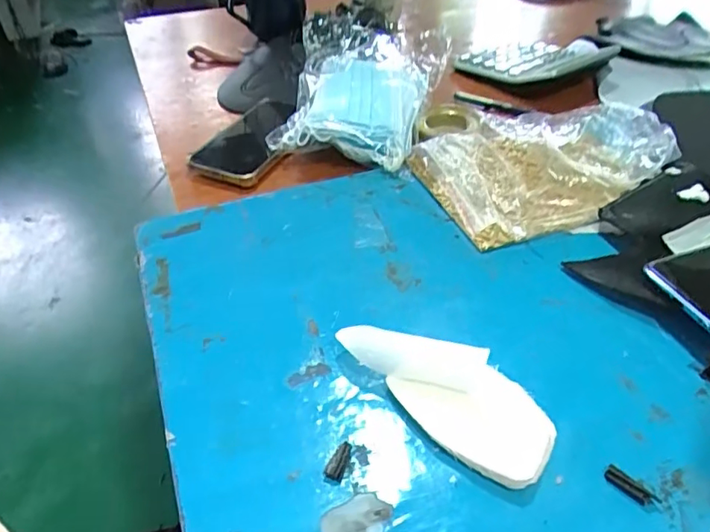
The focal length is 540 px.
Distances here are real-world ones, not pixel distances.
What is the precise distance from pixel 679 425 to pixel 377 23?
574 mm

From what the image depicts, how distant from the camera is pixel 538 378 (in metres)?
0.336

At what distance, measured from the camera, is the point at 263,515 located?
28.1cm

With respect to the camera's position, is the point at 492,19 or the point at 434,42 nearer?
the point at 434,42

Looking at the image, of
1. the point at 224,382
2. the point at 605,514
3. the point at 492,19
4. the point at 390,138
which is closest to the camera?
the point at 605,514

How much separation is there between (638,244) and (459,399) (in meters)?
0.209

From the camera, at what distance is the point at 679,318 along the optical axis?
0.368 m

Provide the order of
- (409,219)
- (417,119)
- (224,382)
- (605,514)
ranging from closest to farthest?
(605,514), (224,382), (409,219), (417,119)

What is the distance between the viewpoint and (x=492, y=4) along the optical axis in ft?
3.573

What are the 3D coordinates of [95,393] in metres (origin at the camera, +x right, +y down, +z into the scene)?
(-0.661, 0.323, 1.386)

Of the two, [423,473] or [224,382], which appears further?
[224,382]

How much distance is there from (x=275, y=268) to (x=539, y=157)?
295 millimetres

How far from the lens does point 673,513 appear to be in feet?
0.905

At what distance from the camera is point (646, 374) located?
341mm

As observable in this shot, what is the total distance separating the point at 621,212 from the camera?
444mm

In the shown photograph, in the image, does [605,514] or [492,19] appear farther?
[492,19]

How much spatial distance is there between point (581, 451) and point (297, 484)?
0.158 m

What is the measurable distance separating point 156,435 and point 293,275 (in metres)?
1.060

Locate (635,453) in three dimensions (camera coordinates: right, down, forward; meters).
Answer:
(0.156, 0.104, 0.303)

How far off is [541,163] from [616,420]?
29.4cm

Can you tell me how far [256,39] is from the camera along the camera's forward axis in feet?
3.225

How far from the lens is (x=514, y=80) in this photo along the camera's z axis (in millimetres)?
681

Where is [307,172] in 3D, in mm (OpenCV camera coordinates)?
(-49, -97, 567)
